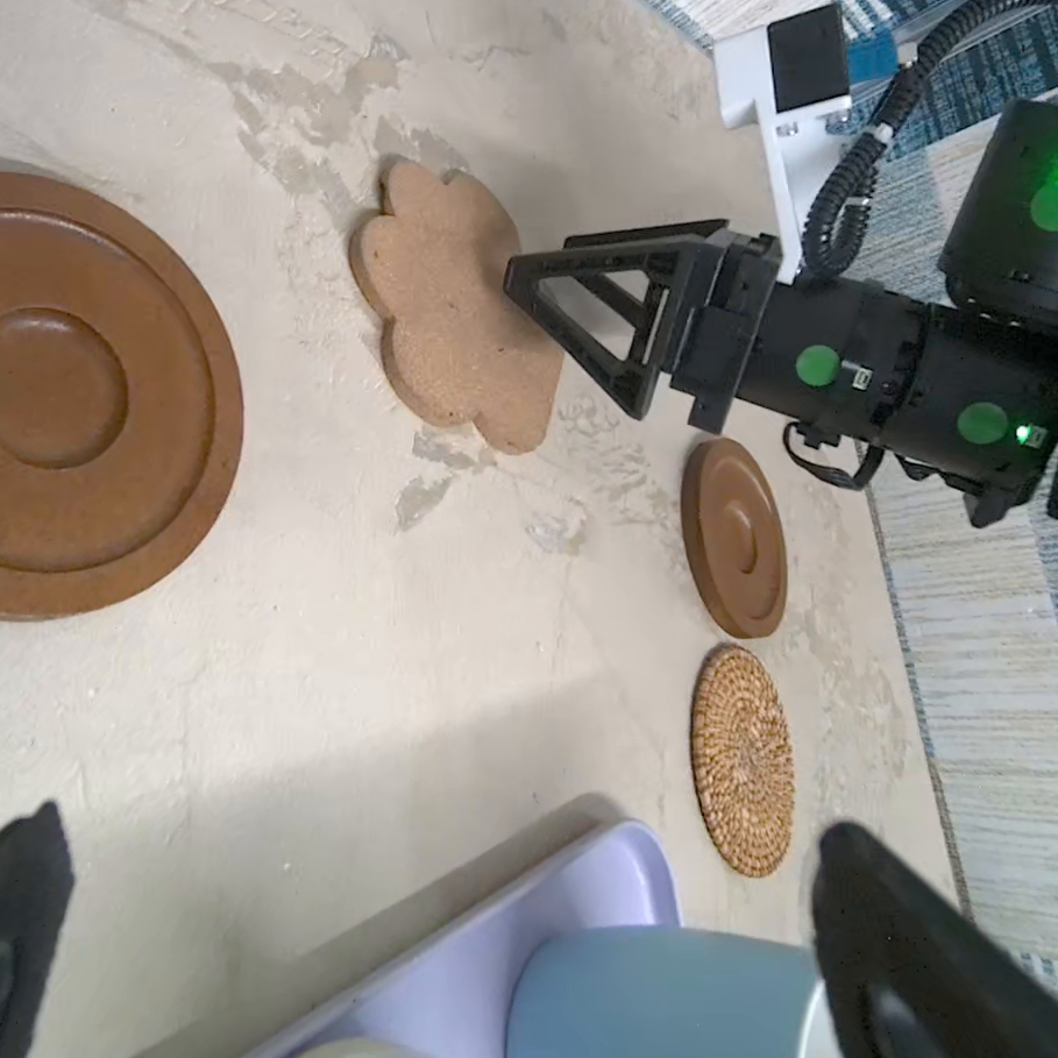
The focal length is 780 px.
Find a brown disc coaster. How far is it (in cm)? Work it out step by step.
Pixel: (11, 377)
Edge pixels: (12, 174), (12, 617)
Apparent size = 617 - 174 = 443 px
Real size ≈ 10.7 cm
Distance from the camera = focal length * real size / apparent size = 780 * 10.7 / 443 = 18.8 cm
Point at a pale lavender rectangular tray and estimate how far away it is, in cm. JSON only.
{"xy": [430, 1003], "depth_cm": 24.8}
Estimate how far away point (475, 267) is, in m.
0.344
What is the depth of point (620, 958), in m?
0.258
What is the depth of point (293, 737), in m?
0.239
